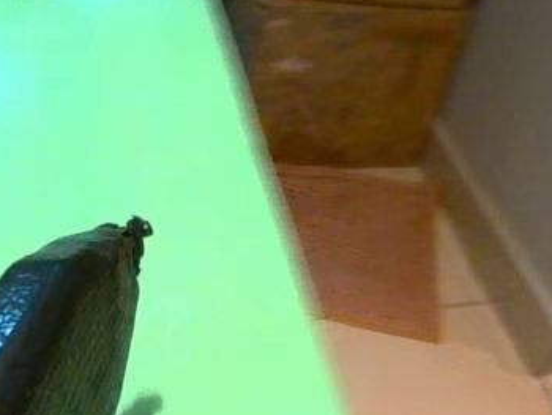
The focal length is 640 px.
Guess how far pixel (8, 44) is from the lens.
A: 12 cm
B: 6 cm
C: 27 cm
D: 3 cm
C
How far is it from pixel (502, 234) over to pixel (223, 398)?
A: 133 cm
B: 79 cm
B
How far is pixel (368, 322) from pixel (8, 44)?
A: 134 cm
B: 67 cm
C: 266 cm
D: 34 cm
B
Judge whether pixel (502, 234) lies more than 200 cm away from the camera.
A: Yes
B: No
B
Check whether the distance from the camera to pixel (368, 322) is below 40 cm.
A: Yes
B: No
B
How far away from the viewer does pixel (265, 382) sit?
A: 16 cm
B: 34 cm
A
